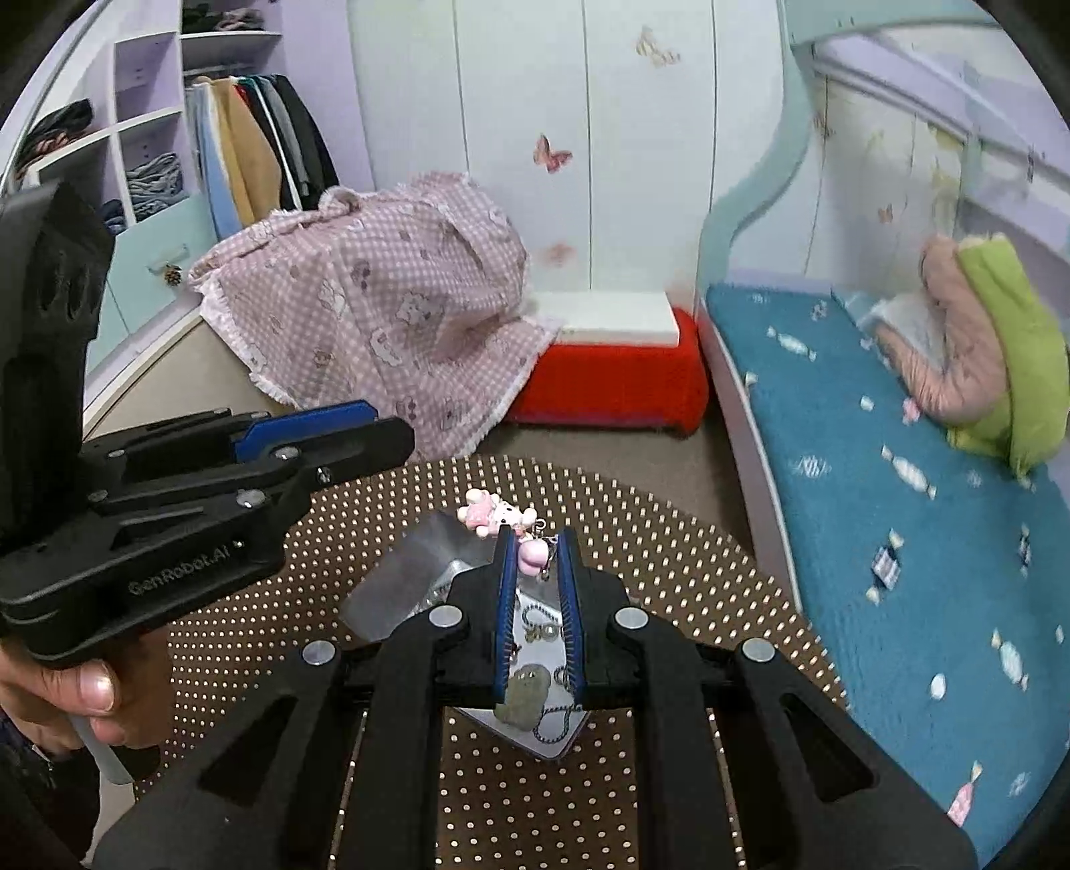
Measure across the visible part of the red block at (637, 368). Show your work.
True size ≈ 50.6 cm
Edges: (538, 361), (706, 373)
Size in pixels = √((706 − 538)² + (373 − 361)²) = 168 px
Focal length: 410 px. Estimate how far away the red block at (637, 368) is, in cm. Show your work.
Distance from the camera = focal length × true size / size in pixels = 410 × 50.6 / 168 = 123.5 cm
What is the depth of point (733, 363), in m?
0.97
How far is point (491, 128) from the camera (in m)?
1.03
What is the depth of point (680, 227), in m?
1.17
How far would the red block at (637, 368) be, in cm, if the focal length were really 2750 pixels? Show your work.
Distance from the camera = focal length × true size / size in pixels = 2750 × 50.6 / 168 = 828.3 cm
